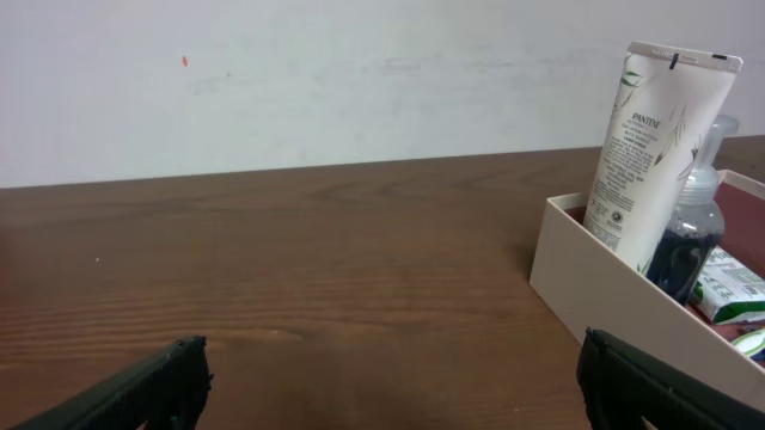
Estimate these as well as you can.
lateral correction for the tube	Right.
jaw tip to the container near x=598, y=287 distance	23.1 cm.
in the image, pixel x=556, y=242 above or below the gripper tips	Above.
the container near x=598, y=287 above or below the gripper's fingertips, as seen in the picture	Above.
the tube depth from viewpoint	23.8 cm.
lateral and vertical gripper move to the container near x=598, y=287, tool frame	Right 14.9 cm, down 9.2 cm.
